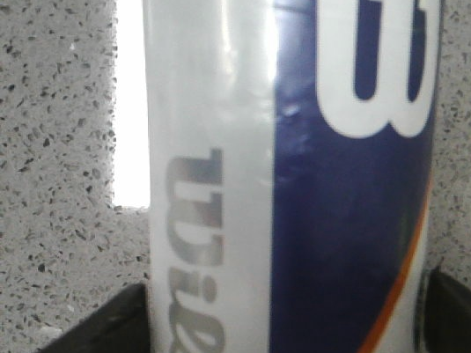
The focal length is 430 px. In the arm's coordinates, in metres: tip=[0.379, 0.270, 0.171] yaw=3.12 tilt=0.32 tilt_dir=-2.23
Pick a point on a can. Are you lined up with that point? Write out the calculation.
Can: pixel (292, 97)
Going straight down, the gripper lands at: (290, 311)
Error right in the image ≈ -0.003 m
Error up in the image ≈ 0.053 m
Image right, in the arm's axes = (cos(yaw), sin(yaw)) = (cos(3.12), sin(3.12)) = (-1.000, 0.022)
Image up, in the arm's axes = (-sin(yaw), cos(yaw)) = (-0.022, -1.000)
Move = error right × image right + error up × image up = -0.003 × (-1.000, 0.022) + 0.053 × (-0.022, -1.000) = (0.002, -0.053) m
Goal = tip + move = (0.379, 0.270) + (0.002, -0.053) = (0.381, 0.217) m
Length of the move = √(0.002² + (-0.053)²) = 0.053 m
Lined up (within 0.02 m)? 0.053 ≥ 0.02, so no
